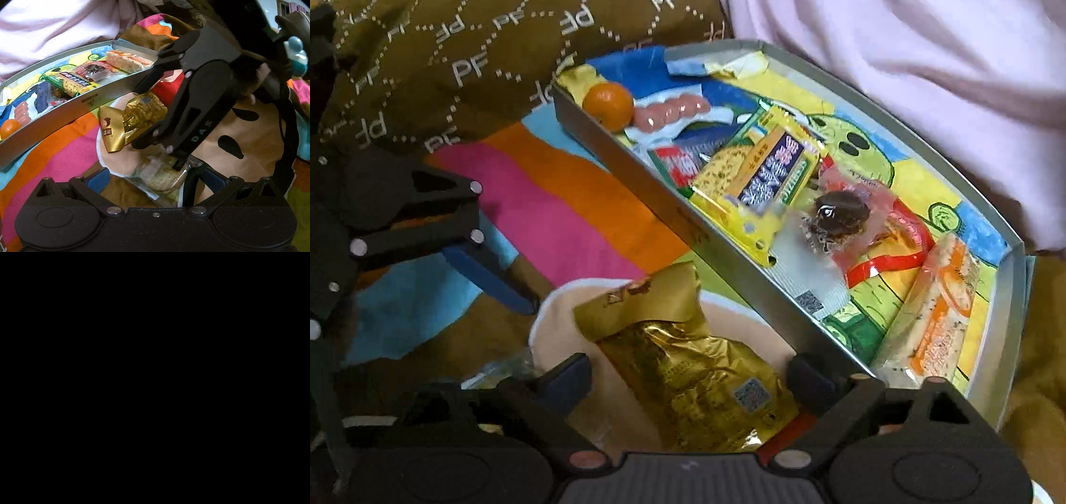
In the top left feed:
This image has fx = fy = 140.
Is the surface at (112, 54) at a shallower depth than the gold foil packet at (134, 124)? True or false?
Answer: false
What distance is the colourful striped cartoon blanket at (68, 139) from the camera at? Use cm. No need to be exact. Number only.
Answer: 15
Find the distance between the surface at (139, 65) and the camera. Use cm. No need to be exact. Number only.
Answer: 24
depth of the surface at (78, 131)
Use cm. No need to be exact. Number only.
Answer: 16
